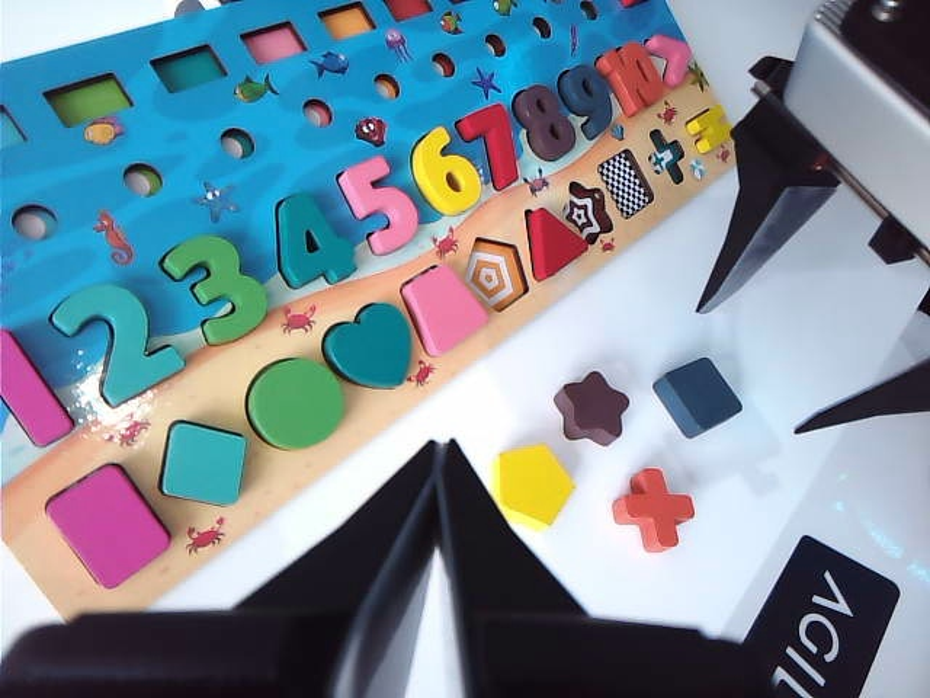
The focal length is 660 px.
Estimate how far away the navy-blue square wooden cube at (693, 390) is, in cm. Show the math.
Real size: about 3.3 cm
Opposite edges: (679, 368), (716, 424)
Size in the image = sqrt((716 - 679)^2 + (424 - 368)^2) = 67 px
Distance from the camera = focal length * real size / size in the image = 660 * 3.3 / 67 = 32.5 cm
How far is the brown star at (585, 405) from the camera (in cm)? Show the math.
Real size: about 3.4 cm
Opposite edges: (565, 385), (616, 436)
Size in the image = sqrt((616 - 565)^2 + (436 - 385)^2) = 72 px
Distance from the camera = focal length * real size / size in the image = 660 * 3.4 / 72 = 31.2 cm
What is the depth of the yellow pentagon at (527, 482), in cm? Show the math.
Real size: about 3.5 cm
Opposite edges: (505, 452), (554, 519)
Size in the image = sqrt((554 - 505)^2 + (519 - 452)^2) = 83 px
Distance from the camera = focal length * real size / size in the image = 660 * 3.5 / 83 = 27.8 cm
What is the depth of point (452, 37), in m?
0.32
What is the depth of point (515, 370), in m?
0.31
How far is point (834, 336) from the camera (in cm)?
43.3
